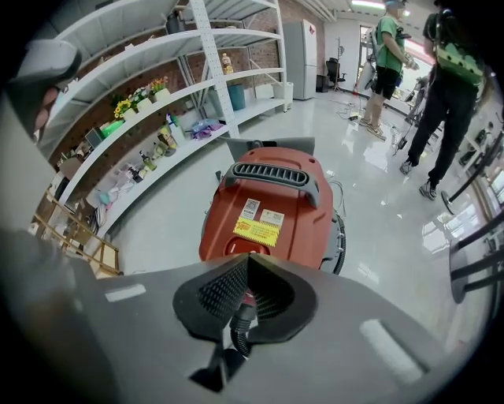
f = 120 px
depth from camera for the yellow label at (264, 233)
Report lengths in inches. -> 5.8 in.
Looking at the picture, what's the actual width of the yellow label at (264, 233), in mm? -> 25 mm.
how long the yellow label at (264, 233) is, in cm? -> 5.6 cm.
